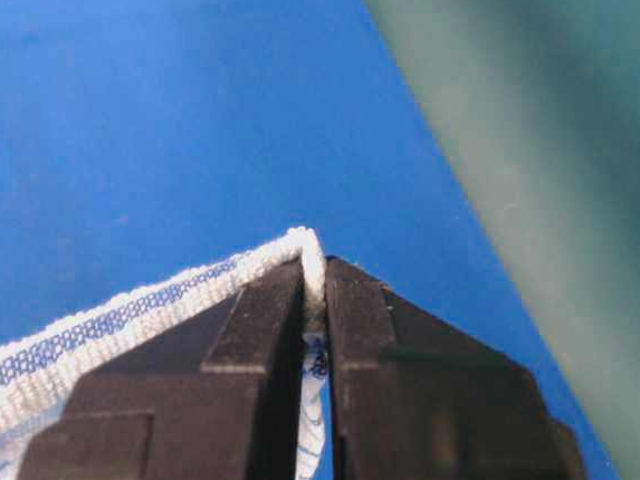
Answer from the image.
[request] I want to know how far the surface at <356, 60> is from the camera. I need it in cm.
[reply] 40.4
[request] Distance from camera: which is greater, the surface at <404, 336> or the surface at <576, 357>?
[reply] surface at <576, 357>
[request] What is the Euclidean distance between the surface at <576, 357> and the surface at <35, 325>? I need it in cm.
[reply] 23.9
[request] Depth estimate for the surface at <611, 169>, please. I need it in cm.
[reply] 36.2
